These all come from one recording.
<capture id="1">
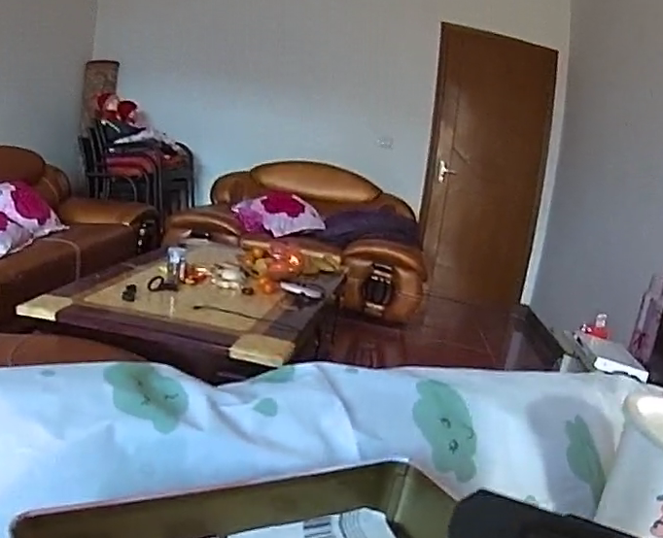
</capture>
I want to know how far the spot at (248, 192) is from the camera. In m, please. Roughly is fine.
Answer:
4.1 meters.
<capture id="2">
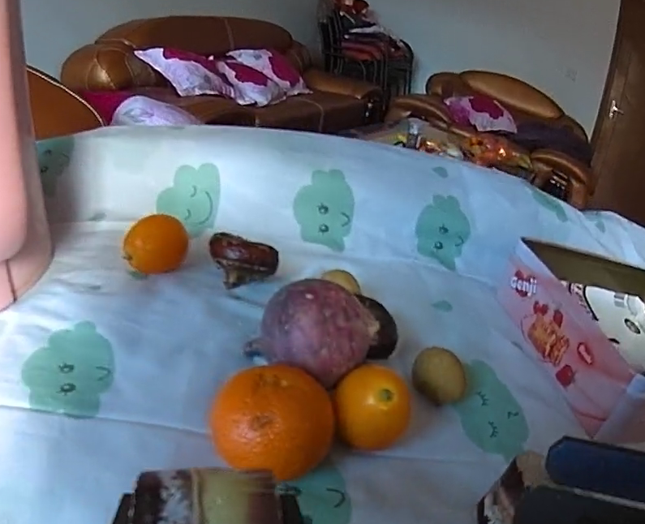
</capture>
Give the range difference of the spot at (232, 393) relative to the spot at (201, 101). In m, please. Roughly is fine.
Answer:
-2.0 meters.
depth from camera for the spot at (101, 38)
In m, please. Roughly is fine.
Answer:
2.4 meters.
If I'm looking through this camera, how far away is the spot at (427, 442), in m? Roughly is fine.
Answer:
0.2 meters.
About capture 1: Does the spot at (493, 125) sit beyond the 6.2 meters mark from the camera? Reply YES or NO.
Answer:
NO.
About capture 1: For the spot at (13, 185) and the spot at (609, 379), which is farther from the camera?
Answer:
The spot at (13, 185).
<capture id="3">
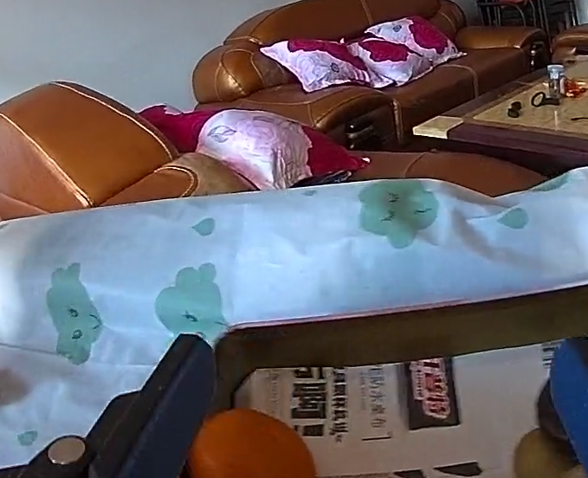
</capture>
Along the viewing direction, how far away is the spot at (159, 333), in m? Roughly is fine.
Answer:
0.3 meters.
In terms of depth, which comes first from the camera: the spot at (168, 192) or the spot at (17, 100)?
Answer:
The spot at (168, 192).
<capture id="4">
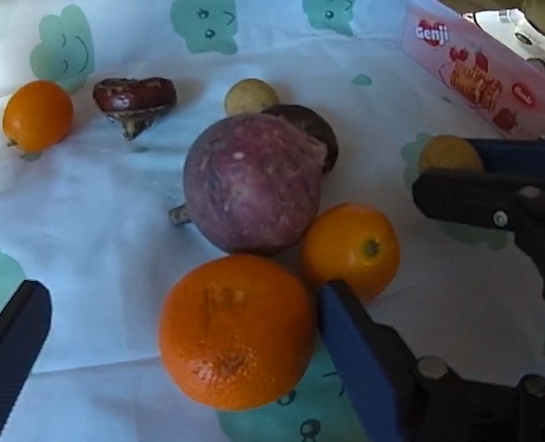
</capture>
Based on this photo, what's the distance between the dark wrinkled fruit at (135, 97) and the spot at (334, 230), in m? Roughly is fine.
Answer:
0.1 meters.
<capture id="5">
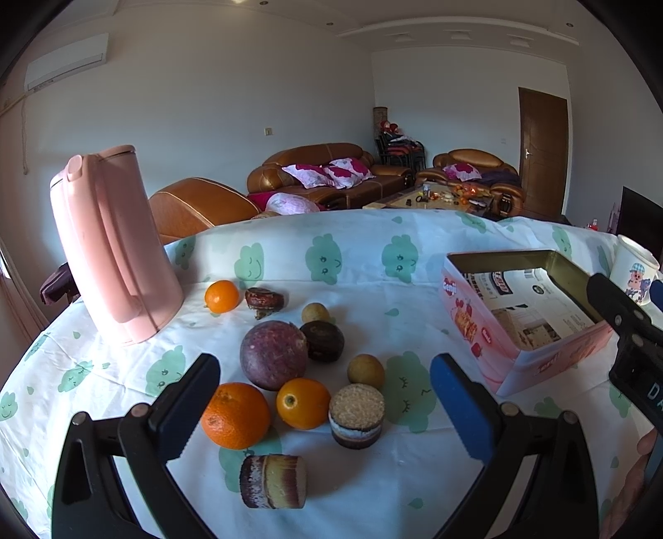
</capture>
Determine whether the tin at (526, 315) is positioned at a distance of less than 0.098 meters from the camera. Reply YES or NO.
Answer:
NO.
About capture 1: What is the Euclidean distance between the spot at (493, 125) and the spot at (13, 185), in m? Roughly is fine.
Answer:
3.4 meters.
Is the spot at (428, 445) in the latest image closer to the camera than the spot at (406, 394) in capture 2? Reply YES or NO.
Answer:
YES.
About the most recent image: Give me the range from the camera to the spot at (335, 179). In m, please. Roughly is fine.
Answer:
2.5 meters.
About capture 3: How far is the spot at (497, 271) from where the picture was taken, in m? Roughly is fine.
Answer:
0.2 meters.
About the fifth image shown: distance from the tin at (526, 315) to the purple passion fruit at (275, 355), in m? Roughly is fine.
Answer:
0.3 meters.
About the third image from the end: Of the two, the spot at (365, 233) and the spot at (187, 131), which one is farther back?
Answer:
The spot at (187, 131).
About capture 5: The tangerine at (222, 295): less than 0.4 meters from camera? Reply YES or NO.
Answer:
YES.
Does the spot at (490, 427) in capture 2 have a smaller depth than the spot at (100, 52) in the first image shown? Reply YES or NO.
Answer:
YES.
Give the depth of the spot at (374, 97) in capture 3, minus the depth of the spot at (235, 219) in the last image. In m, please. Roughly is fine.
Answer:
1.1 meters.
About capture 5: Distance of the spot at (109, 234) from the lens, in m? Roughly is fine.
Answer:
0.2 meters.
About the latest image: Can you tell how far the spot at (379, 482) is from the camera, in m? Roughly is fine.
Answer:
0.1 meters.
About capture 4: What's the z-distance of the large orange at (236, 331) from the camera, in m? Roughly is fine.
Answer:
0.1 meters.
